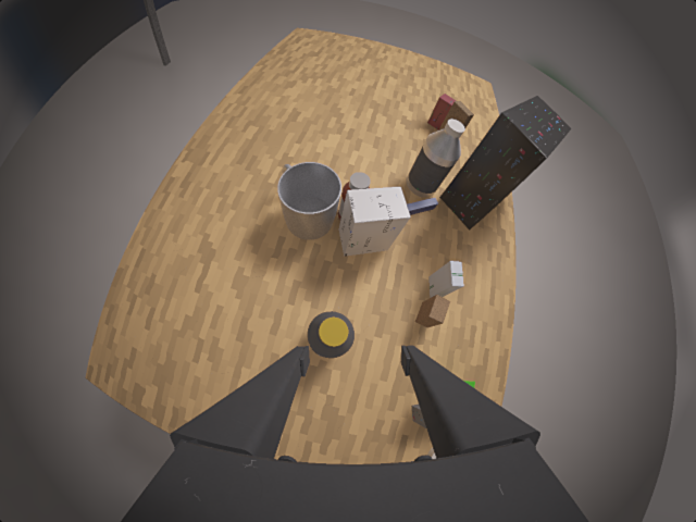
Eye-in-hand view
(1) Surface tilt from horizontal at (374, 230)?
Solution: Around 90 degrees
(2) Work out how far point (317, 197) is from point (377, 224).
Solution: Around 16 cm
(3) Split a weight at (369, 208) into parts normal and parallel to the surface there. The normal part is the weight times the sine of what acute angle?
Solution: Around 90 degrees
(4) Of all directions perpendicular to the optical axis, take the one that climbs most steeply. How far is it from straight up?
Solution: Around 69 degrees
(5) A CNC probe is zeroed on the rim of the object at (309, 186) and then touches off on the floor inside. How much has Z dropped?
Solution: Around 9 cm
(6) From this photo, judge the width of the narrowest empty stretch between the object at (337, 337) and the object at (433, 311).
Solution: Around 12 cm
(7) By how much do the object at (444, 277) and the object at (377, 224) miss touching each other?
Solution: Around 9 cm
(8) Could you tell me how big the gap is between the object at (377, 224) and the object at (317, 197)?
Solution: Around 1 cm
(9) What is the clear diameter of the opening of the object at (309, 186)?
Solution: Around 9 cm
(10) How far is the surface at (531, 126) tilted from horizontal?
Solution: Around 0 degrees
